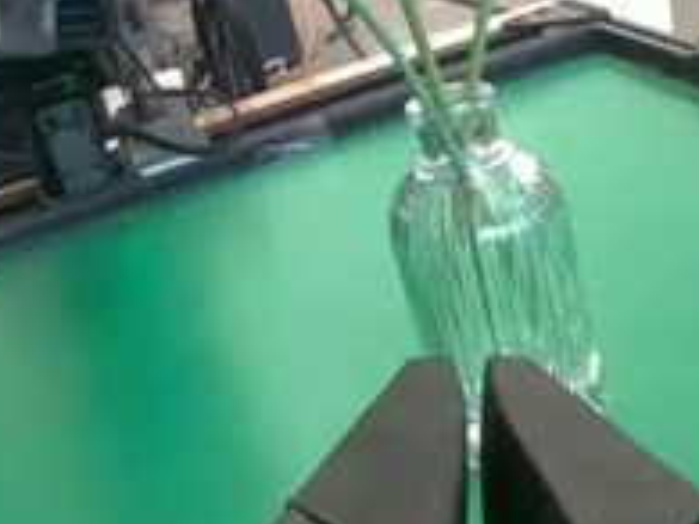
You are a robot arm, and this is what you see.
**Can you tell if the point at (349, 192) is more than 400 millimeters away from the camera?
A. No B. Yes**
B

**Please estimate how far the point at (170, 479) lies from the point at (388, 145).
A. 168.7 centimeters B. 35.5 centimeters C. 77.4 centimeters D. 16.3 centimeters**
B

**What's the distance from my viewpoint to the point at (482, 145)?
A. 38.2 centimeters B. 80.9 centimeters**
A

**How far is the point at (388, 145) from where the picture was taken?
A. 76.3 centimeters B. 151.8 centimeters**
A

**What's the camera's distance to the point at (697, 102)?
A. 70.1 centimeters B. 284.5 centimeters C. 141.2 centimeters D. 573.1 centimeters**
A

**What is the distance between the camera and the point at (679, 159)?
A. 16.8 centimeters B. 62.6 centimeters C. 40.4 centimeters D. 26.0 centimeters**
B

